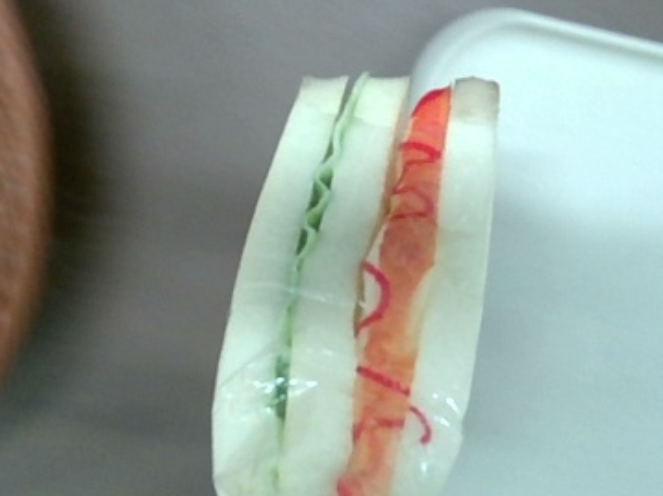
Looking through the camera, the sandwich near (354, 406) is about 0.13 meters away.
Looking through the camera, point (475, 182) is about 0.16 meters away.
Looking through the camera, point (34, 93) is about 0.24 meters away.
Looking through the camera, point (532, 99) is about 0.27 meters away.
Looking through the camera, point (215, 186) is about 0.29 meters away.
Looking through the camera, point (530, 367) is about 0.30 meters away.
